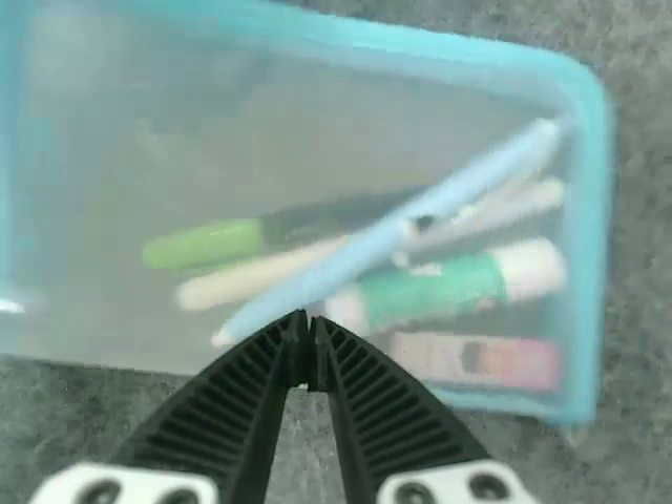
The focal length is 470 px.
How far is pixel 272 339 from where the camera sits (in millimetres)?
120

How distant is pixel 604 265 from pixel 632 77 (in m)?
0.077

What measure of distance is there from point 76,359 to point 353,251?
0.113m

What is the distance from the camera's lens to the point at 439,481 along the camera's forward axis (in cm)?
7.5

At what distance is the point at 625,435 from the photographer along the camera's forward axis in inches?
7.09

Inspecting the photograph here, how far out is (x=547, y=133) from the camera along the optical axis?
187mm

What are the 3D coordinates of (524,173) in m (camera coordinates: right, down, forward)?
(0.070, -0.031, 0.185)

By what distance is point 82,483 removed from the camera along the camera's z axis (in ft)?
0.233

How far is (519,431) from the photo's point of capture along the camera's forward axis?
0.180 meters

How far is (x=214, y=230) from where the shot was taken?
7.16 inches

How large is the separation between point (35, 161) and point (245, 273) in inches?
3.82

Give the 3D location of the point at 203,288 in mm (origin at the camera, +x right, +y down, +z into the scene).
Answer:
(-52, 13, 174)

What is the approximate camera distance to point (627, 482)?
179mm

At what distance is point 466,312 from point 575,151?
0.252ft

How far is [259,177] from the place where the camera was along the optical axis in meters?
0.188

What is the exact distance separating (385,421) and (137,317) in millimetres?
124

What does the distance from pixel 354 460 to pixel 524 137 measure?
5.87 inches

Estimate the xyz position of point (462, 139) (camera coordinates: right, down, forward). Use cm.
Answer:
(4.7, -4.5, 18.9)
